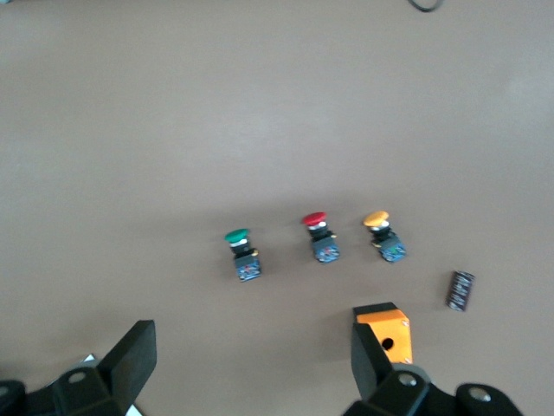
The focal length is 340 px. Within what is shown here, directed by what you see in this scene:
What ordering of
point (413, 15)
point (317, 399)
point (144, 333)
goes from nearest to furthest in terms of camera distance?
point (144, 333), point (413, 15), point (317, 399)

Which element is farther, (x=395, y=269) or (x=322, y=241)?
(x=395, y=269)

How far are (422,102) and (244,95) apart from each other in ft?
0.93

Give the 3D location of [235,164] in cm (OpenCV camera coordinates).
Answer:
(-6.9, -7.2, 53.4)

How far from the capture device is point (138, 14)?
499 mm

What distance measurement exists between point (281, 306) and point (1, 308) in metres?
0.47

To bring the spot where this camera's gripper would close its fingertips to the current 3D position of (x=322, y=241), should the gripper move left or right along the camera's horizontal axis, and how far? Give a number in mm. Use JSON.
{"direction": "right", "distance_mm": 79}

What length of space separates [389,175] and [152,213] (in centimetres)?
38.8

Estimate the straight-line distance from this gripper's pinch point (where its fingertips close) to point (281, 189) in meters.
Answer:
0.39

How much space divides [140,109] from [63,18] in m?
0.17

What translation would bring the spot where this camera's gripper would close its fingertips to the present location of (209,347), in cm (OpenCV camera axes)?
(-10.9, 17.8, 41.2)

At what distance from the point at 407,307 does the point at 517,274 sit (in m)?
0.20

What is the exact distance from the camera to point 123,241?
546 millimetres

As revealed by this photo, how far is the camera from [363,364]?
0.422 ft

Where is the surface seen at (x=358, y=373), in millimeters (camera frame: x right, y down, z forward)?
(32, 66, 134)

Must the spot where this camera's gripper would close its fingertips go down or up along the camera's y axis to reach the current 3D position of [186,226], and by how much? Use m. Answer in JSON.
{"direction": "up", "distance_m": 0.032}

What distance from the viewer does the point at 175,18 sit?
1.643 feet

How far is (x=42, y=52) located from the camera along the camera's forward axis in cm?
50.2

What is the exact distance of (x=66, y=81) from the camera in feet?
1.67

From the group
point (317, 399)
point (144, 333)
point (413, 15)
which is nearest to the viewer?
point (144, 333)

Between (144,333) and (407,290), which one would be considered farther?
(407,290)

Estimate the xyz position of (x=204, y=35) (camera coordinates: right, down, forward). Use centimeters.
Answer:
(-11.3, -26.4, 50.5)

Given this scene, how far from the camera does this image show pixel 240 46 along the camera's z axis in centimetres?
50.9

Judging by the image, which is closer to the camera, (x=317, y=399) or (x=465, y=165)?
(x=465, y=165)

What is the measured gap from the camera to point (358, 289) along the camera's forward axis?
570 mm

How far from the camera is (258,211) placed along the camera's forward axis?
0.55m

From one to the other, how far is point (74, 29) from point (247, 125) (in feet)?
0.96
